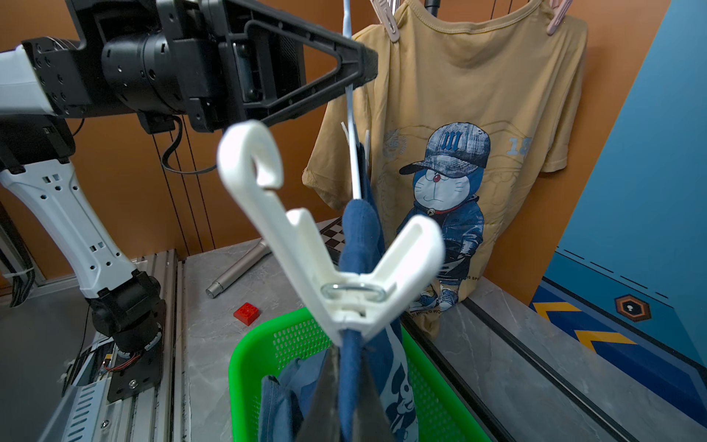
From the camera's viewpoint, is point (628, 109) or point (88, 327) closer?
point (628, 109)

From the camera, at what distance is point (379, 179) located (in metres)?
0.389

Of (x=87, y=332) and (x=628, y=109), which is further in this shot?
(x=87, y=332)

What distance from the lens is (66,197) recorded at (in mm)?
354

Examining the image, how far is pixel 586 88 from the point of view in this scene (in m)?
0.446

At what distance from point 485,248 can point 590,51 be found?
1.219 feet

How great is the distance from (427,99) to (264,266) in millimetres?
557

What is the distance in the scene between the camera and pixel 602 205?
459 millimetres

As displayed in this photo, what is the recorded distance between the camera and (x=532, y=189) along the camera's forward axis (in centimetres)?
55.1

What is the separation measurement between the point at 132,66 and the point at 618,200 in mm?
695

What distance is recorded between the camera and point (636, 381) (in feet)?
1.477

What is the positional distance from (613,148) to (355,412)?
24.23 inches

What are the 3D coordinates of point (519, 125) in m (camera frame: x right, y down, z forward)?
(0.307, -0.148, 0.437)

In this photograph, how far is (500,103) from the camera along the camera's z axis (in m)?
0.415

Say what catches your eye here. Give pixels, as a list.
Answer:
- white clothespin (303, 254)

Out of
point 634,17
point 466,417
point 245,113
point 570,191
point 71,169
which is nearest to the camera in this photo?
point 245,113

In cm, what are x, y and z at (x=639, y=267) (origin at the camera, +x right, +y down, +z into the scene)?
(51.6, 8.6, 43.4)

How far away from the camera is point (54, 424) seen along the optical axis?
37.2 centimetres
